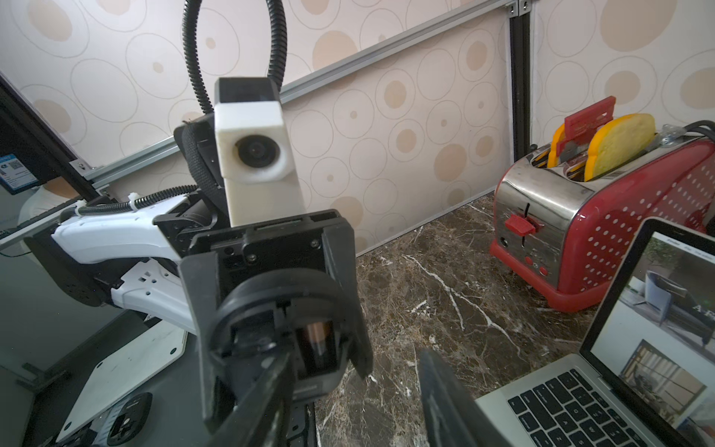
Q1. How far is the silver laptop at (x=629, y=393) beyond where the jaws currently end, along the gripper axis (cm)? No need to be exact. Just the number.
A1. 12

Q2. Should you shift left or right to be lined up with the silver laptop at (x=629, y=393)?
A2. right

